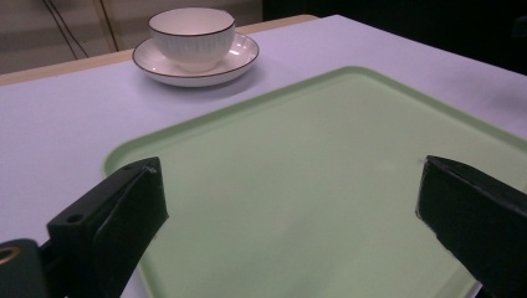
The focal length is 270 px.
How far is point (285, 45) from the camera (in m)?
0.499
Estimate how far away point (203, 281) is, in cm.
18.2
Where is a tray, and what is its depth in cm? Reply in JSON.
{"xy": [293, 168], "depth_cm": 26.3}
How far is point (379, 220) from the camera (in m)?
0.224
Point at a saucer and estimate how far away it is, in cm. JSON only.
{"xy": [163, 66], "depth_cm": 40.5}
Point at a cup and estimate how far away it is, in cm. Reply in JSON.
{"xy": [200, 22], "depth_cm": 40.9}
